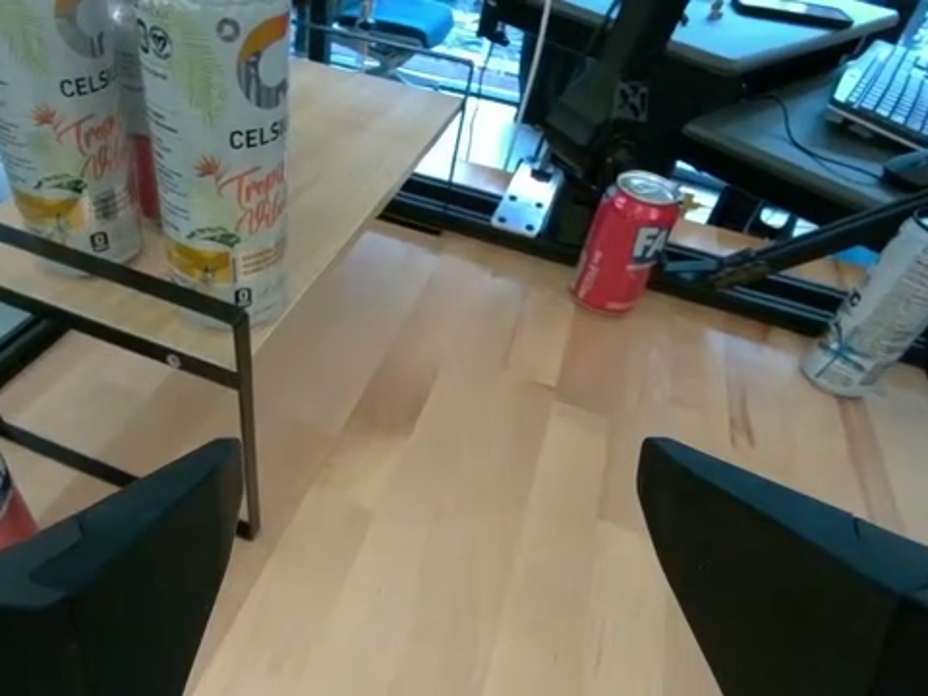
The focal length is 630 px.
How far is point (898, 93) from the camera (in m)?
0.87
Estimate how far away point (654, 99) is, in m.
0.85
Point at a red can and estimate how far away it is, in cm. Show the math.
Pixel: (638, 205)
Opposite edges: (591, 307), (657, 176)
Apparent size = sqrt((657 - 591)**2 + (307 - 176)**2) = 147 px
True size ~ 12.7 cm
Depth = focal length * true size / apparent size = 630 * 12.7 / 147 = 54.4 cm
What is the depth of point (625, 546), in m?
0.41
